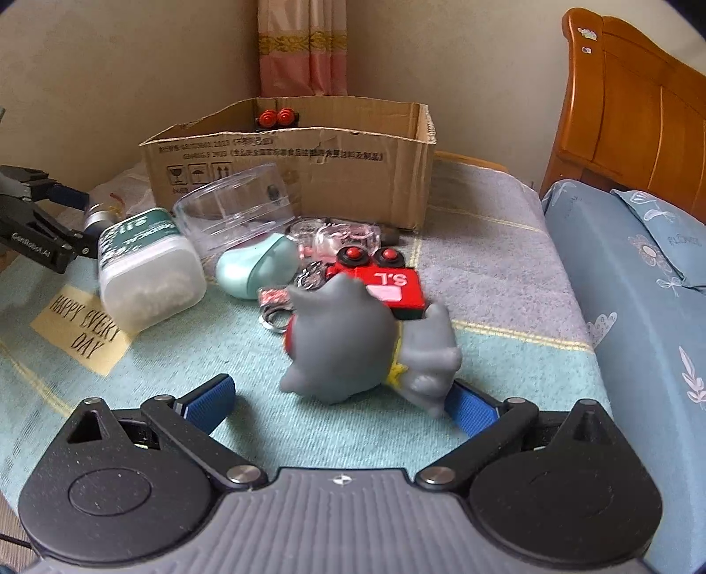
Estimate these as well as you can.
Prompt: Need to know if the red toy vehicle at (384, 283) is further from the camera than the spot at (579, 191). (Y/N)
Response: N

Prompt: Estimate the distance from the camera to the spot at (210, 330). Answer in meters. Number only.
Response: 0.18

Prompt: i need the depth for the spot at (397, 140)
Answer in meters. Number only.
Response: 0.20

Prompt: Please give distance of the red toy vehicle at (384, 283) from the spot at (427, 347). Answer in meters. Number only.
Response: 0.05

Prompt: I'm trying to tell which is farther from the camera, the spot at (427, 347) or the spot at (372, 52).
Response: spot at (372, 52)

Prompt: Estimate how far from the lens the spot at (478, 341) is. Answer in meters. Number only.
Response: 0.18

